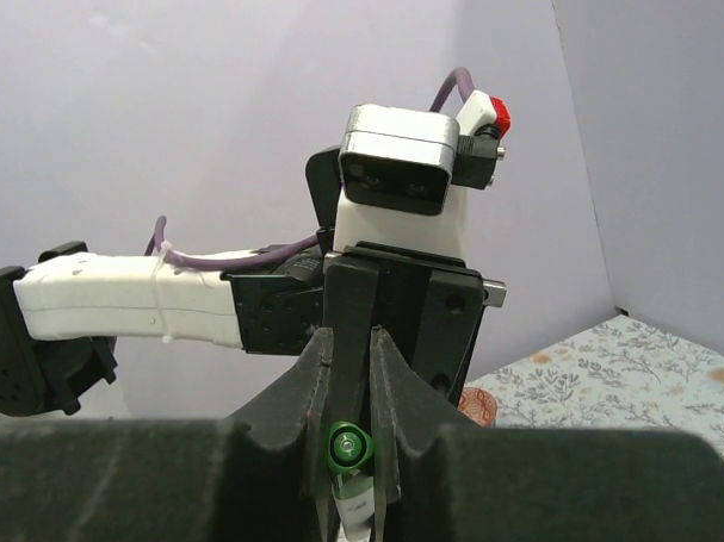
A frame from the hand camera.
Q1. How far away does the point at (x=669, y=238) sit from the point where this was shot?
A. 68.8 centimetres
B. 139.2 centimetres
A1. A

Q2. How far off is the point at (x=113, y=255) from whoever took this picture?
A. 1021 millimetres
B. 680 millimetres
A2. B

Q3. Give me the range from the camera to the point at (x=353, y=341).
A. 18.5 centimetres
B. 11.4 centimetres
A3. A

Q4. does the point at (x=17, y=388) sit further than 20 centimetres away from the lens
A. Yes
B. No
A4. A

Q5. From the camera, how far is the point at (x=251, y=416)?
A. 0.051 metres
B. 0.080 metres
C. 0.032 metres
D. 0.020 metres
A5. B

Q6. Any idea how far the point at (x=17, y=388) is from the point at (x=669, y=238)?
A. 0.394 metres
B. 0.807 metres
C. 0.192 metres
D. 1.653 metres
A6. B

